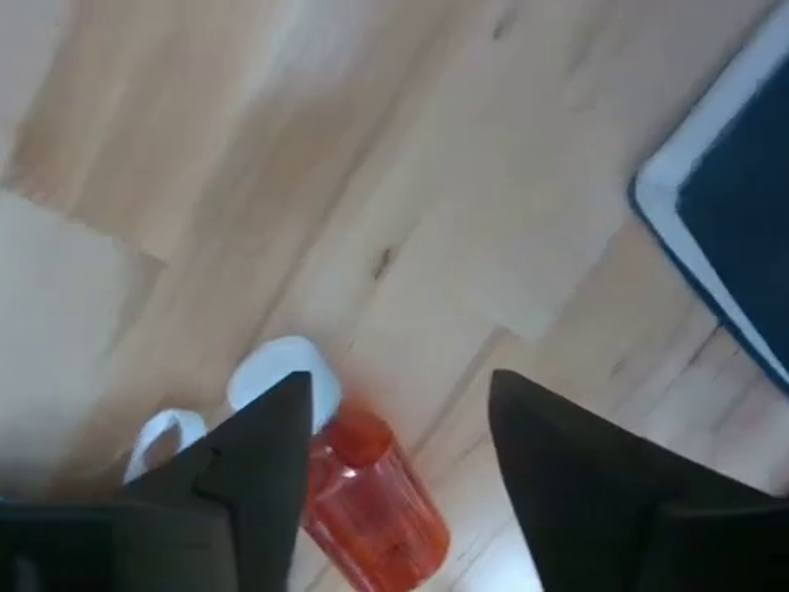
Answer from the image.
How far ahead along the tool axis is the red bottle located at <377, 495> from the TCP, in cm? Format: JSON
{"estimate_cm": 5.1}
